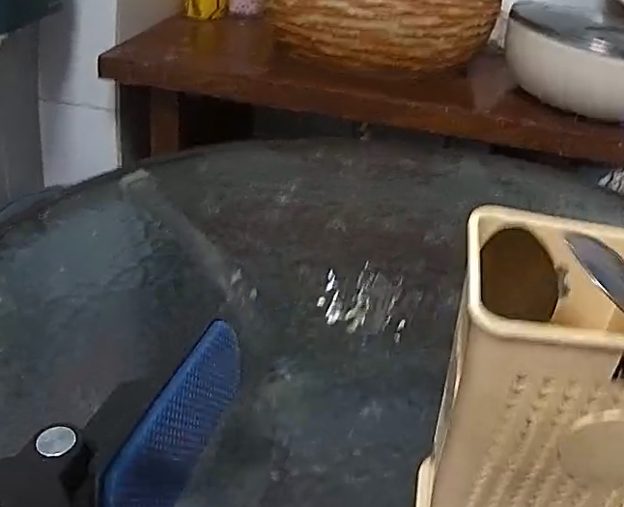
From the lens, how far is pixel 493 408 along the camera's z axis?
188mm

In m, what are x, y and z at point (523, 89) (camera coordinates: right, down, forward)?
(0.331, -0.259, 0.869)

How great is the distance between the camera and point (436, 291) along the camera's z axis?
0.436 metres

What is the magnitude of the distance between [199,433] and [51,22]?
3.160 ft

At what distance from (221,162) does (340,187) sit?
121 mm

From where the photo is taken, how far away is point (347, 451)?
1.025ft

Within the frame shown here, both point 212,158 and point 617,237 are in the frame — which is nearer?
point 617,237

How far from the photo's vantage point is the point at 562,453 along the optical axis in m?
0.195

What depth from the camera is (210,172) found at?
55.4cm

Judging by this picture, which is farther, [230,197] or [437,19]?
[437,19]

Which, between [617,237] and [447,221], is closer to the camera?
[617,237]

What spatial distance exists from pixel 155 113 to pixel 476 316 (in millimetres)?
801

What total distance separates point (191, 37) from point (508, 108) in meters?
0.531

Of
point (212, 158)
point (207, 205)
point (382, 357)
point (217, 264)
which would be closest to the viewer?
point (382, 357)

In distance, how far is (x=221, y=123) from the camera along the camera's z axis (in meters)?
1.009

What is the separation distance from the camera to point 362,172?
0.586m

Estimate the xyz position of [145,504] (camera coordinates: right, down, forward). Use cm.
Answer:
(-2.8, 4.0, 8.6)

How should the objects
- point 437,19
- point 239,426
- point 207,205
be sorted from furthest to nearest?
point 437,19 > point 207,205 > point 239,426

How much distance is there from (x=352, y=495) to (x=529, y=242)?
0.161 m

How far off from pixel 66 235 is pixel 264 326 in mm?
185

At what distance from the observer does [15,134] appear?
916 mm

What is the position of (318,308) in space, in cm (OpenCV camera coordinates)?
(0.4, 3.8, 41.1)

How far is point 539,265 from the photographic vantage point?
223 millimetres
